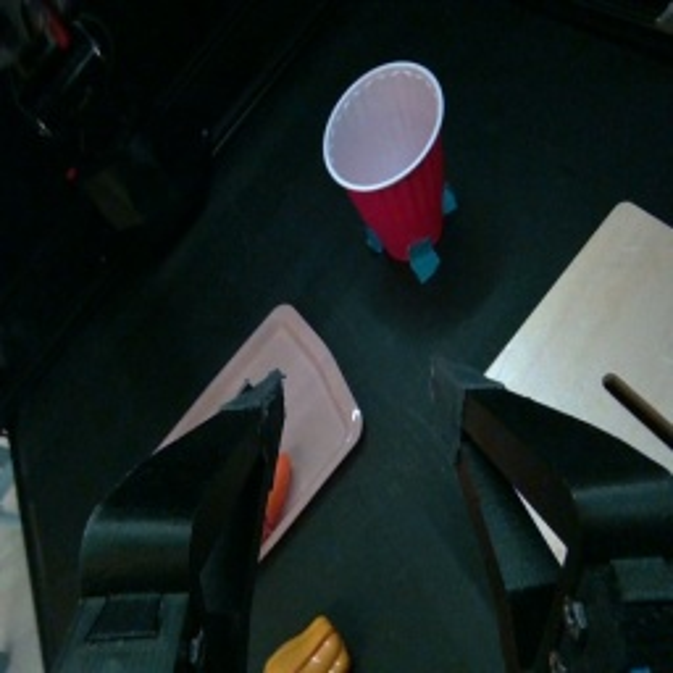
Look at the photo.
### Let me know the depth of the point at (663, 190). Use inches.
12.7 in

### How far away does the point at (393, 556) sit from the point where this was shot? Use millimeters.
311 mm

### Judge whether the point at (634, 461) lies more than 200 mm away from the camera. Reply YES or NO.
NO

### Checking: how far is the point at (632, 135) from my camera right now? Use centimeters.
35.1 cm

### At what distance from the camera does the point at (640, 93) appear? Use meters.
0.361 m

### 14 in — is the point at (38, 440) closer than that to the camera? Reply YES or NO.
NO

